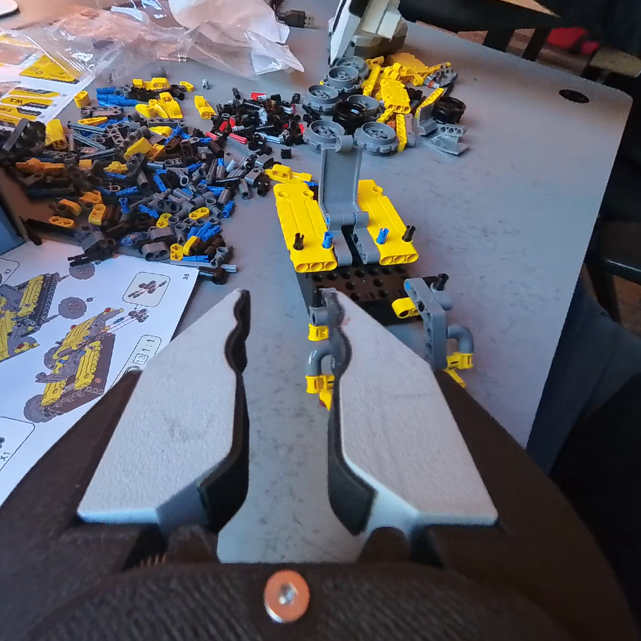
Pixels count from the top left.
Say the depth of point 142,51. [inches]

about 14.9 inches

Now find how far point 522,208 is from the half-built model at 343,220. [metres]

about 0.189 metres

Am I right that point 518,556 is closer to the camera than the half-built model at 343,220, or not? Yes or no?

yes

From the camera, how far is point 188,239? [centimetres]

about 23.8 centimetres

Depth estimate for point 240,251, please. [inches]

about 9.7 inches

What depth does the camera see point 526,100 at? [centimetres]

about 47.0 centimetres

